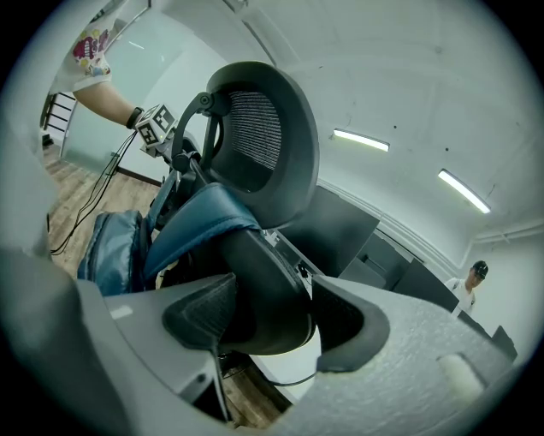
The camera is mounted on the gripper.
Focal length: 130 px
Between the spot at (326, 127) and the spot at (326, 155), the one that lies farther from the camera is the spot at (326, 155).
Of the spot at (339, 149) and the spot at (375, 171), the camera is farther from the spot at (339, 149).
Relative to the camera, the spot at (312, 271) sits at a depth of 0.6 m.
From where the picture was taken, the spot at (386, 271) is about 0.6 m away.
